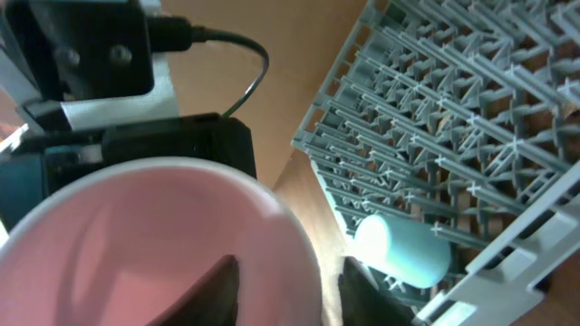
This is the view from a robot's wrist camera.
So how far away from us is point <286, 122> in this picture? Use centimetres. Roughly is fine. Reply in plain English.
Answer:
Point <286, 122> has a depth from the camera of 88 centimetres.
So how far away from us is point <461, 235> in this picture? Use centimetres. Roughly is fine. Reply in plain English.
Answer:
Point <461, 235> has a depth from the camera of 31 centimetres.
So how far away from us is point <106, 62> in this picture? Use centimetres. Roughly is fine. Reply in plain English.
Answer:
Point <106, 62> has a depth from the camera of 12 centimetres.
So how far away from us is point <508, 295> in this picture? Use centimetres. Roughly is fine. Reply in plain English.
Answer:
Point <508, 295> has a depth from the camera of 26 centimetres.
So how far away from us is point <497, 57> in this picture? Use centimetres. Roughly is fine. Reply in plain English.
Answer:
Point <497, 57> has a depth from the camera of 38 centimetres.
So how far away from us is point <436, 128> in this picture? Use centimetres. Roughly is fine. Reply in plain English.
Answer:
Point <436, 128> has a depth from the camera of 44 centimetres.
